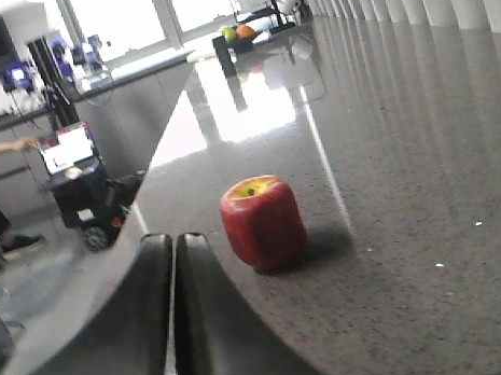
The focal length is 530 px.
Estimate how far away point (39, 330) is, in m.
2.51
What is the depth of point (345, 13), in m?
2.10
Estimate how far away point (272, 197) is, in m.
0.41
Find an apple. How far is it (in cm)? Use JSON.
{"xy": [260, 214], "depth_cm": 40.1}
